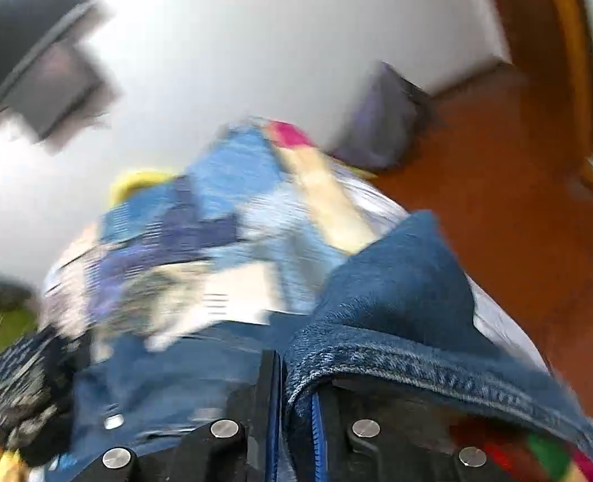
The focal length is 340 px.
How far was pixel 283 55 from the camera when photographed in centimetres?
136.0

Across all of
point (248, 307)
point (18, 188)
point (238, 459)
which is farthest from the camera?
point (18, 188)

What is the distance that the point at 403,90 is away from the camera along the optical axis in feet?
4.144

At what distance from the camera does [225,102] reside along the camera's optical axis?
4.605ft

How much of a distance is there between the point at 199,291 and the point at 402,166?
117.2cm

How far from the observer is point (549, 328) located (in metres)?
0.661

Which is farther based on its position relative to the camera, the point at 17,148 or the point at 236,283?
the point at 17,148

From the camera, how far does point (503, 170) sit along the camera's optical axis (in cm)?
108.9

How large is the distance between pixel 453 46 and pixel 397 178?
0.959 metres

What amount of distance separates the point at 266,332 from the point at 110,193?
4.705 feet

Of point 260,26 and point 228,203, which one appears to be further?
point 260,26

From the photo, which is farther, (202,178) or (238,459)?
(202,178)

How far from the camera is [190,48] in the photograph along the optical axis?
1.227m

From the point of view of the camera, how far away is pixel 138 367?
1.188 feet

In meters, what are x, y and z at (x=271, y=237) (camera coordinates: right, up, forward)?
(-0.042, 0.006, 0.587)

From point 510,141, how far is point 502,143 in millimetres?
37

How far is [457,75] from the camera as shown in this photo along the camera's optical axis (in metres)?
1.632

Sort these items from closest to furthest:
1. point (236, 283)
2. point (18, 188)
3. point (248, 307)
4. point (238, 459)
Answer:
point (238, 459), point (248, 307), point (236, 283), point (18, 188)

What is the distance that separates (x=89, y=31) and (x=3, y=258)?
122.7 centimetres

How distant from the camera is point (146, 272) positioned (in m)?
0.545

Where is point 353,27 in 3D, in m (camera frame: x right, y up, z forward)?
(0.266, 0.996, 1.362)

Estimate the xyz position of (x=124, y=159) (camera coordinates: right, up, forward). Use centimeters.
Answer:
(-76.0, 38.3, 138.3)

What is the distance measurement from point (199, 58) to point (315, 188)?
3.232 feet
